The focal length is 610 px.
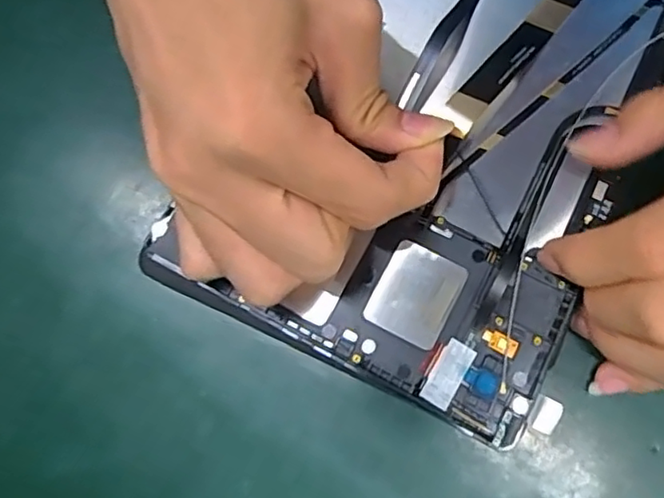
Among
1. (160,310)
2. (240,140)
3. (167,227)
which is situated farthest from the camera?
(160,310)

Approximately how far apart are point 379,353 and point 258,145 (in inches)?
3.43

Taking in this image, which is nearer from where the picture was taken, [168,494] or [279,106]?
[279,106]

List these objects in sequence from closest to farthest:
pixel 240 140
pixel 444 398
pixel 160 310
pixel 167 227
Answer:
pixel 240 140 < pixel 444 398 < pixel 167 227 < pixel 160 310

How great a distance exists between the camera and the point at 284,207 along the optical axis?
0.19 meters

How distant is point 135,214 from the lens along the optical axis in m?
0.28

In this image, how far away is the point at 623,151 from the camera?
0.612 ft

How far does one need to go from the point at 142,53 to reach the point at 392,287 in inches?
4.43

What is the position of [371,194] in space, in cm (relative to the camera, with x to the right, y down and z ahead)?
(1.3, -1.8, 19.1)

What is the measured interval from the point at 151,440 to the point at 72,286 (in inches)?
2.81

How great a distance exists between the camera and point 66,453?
0.26 m

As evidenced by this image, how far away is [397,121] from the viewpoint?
215mm

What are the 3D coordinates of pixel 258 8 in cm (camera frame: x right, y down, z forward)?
(-2.2, -7.3, 18.0)

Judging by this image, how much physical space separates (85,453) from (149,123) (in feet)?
0.44

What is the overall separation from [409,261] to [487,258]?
0.03 m

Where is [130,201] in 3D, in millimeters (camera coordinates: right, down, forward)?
(-82, -23, 278)

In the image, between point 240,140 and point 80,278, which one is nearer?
point 240,140

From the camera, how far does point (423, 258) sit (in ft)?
0.73

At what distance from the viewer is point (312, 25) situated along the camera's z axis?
19.1cm

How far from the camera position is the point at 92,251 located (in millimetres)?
278

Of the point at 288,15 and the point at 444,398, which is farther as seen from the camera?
the point at 444,398

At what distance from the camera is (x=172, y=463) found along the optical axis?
0.25 meters
